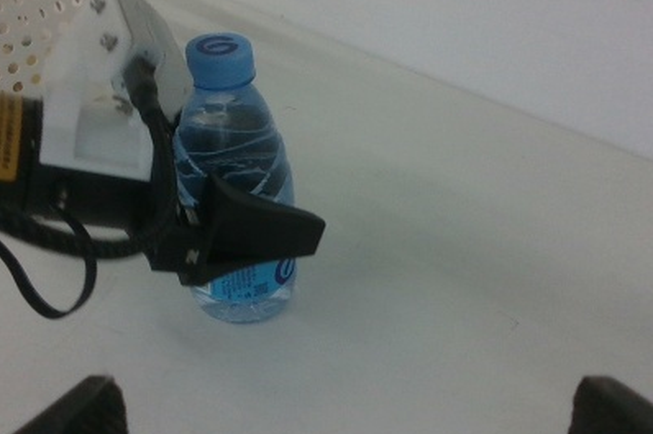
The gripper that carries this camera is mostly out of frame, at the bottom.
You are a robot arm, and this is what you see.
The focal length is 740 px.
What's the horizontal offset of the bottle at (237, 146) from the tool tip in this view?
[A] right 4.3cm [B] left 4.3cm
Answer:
B
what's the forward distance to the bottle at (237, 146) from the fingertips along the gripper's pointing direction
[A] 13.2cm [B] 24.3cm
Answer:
B
